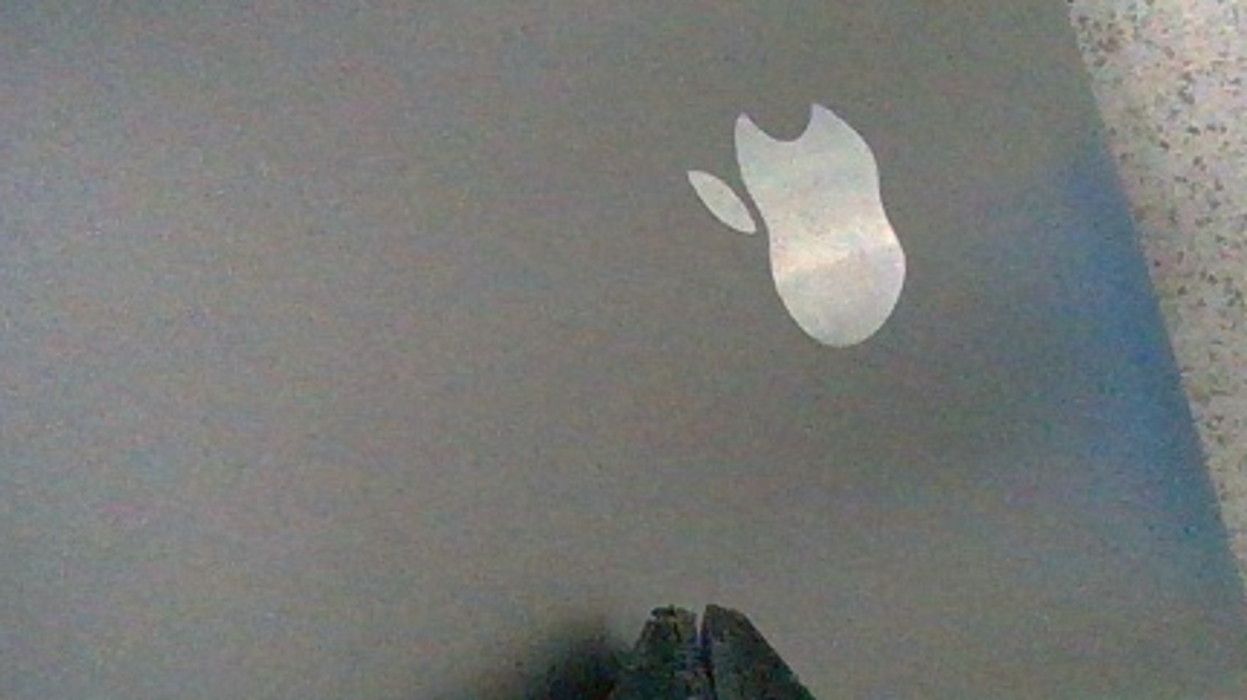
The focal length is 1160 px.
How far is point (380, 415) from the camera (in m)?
0.096
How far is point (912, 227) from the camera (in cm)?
14.2
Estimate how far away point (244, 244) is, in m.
0.093
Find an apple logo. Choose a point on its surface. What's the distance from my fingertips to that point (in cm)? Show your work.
Where the fingertips would meet: at (661, 645), depth ≈ 10.0 cm
Apple logo: at (843, 206), depth ≈ 13.4 cm
Forward = object depth − fingertip depth = 13.4 − 10.0 = 3.4 cm
Right of the fingertips ≈ 2.4 cm
Down from the fingertips ≈ -4.3 cm
Total distance = √(forward² + right² + down²) = √(3.4² + 2.4² + (-4.3)²) = 6.0 cm
